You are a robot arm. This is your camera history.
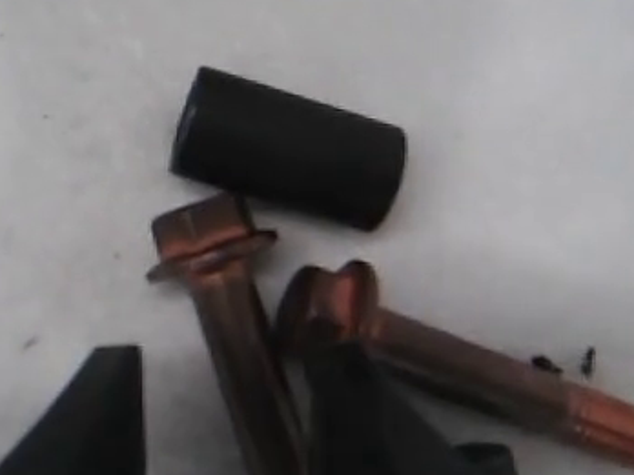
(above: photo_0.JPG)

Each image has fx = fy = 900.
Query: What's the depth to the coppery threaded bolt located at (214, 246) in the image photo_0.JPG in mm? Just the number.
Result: 135
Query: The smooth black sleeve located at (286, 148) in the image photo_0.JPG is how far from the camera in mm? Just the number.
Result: 137
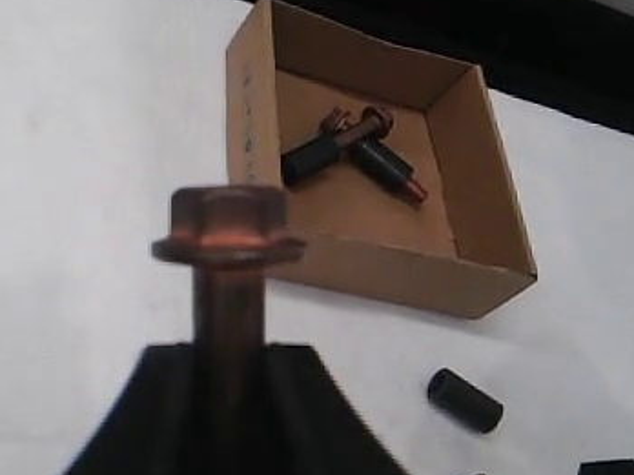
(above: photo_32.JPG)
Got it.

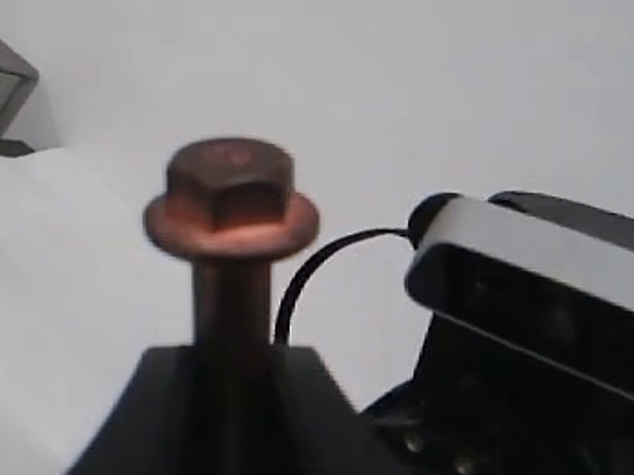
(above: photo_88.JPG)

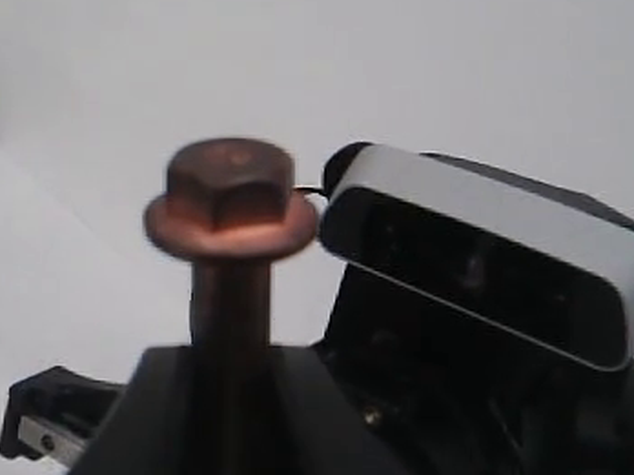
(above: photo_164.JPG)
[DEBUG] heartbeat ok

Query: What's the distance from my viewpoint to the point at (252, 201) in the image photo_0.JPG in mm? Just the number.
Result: 149
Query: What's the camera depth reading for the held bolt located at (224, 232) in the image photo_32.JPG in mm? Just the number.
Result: 109
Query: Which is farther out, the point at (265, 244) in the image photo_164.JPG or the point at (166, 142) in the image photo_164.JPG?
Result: point at (166, 142) in the image photo_164.JPG
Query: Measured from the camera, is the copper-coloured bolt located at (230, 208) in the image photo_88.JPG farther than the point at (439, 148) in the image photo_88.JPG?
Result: no
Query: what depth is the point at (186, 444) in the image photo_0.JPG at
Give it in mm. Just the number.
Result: 141
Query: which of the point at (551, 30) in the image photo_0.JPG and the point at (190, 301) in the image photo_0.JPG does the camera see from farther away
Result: point at (551, 30) in the image photo_0.JPG
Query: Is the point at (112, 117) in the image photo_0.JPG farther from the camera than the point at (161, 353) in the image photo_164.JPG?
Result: yes
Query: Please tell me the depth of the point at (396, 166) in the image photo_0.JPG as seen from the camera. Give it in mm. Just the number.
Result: 142
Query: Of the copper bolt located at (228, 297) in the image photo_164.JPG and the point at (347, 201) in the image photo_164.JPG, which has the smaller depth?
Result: copper bolt located at (228, 297) in the image photo_164.JPG
